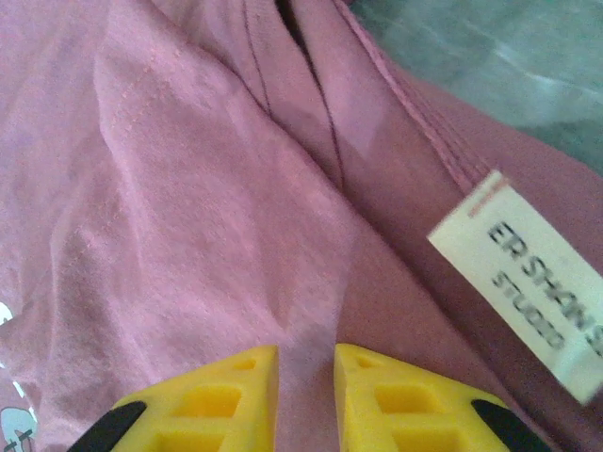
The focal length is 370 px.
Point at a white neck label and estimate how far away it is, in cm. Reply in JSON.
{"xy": [523, 282], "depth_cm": 7.2}
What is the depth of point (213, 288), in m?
0.113
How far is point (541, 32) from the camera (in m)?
0.070
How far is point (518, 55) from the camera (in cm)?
7.3
